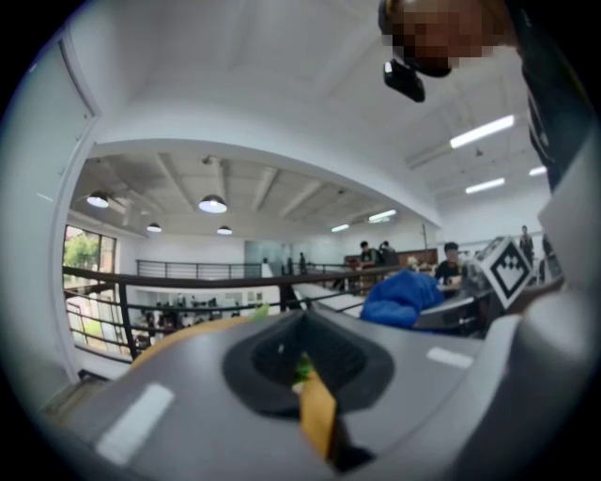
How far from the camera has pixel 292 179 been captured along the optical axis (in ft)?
14.213

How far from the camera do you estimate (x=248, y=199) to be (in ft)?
18.649

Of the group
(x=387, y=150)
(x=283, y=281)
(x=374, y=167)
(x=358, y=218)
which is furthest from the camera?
(x=358, y=218)

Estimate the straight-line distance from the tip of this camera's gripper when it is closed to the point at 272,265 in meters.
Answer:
7.273

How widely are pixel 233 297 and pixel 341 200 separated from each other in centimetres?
682.7

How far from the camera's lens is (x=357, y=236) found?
6851 millimetres

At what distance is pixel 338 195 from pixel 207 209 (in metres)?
4.309

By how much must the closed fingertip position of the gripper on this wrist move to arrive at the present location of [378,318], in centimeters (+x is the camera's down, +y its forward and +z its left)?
(6.2, 6.9, -10.5)

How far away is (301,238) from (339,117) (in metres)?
6.267

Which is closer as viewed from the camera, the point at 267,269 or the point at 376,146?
the point at 376,146

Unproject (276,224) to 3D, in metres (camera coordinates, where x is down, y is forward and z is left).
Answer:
(-0.846, 7.261, 1.341)

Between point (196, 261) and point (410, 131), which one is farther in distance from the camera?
point (196, 261)

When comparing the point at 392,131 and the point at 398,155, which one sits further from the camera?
the point at 398,155

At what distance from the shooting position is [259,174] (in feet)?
13.161

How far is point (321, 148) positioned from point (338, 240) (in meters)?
7.063

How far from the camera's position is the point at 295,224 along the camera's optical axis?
7.761 metres

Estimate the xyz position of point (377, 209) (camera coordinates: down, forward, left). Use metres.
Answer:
(-1.403, 5.837, -3.345)

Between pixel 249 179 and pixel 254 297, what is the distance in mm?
5519

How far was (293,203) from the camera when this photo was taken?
5.811m

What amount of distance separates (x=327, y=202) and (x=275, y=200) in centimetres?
219.5

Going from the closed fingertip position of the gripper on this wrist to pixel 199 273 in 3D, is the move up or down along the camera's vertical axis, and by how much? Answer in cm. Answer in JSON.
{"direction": "down", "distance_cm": 137.3}

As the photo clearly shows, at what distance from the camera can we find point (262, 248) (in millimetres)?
7002

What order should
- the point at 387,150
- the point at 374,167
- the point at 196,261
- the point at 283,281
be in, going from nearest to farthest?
the point at 283,281 < the point at 374,167 < the point at 387,150 < the point at 196,261

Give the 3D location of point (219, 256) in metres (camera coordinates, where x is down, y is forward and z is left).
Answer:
(0.667, 5.824, 3.737)

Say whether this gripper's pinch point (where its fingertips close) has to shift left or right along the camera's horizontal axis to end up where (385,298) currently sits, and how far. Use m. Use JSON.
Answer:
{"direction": "right", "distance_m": 0.125}

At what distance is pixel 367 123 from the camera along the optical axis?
2114mm

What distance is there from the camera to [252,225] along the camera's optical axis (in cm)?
667.0
